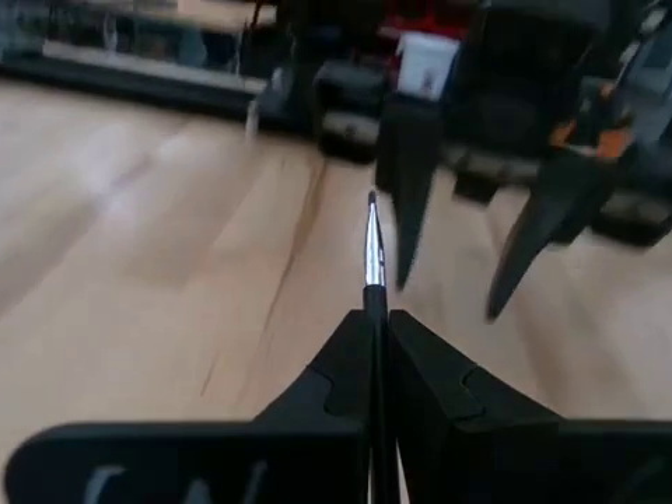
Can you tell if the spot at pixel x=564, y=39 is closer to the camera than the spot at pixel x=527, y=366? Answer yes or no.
Yes
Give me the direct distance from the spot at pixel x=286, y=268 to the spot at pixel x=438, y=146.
Approximately 0.11 m
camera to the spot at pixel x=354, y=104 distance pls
Approximately 0.23 m
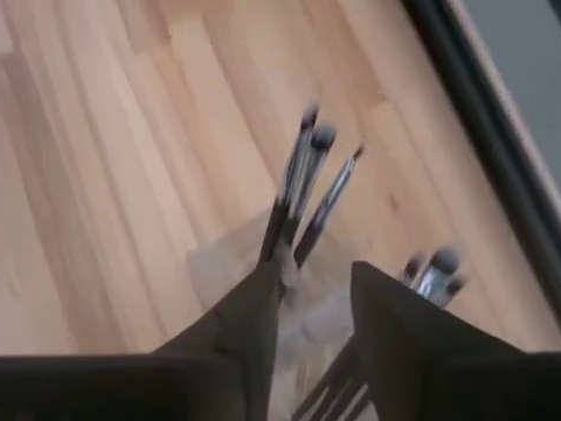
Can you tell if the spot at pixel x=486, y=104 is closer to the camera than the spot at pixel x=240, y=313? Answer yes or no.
No
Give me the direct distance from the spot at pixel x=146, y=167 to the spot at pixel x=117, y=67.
Approximately 0.07 m
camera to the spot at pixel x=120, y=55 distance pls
Approximately 0.25 m
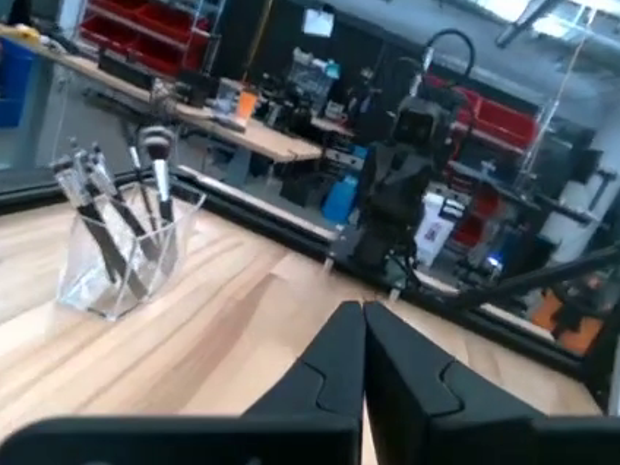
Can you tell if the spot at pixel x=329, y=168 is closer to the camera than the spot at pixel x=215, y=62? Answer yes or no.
Yes
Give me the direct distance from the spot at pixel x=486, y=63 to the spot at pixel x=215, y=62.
Approximately 2.32 m
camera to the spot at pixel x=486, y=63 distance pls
Approximately 3.90 m
